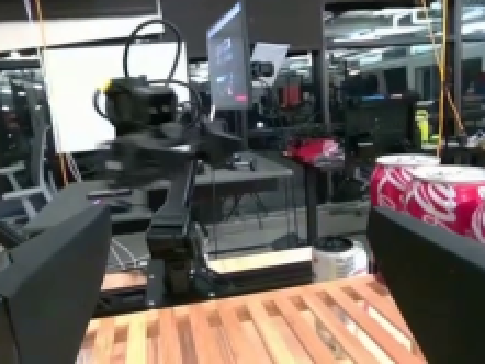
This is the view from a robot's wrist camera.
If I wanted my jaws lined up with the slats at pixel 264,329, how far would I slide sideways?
Right by 0.032m.
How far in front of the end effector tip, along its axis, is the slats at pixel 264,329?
0.149m.
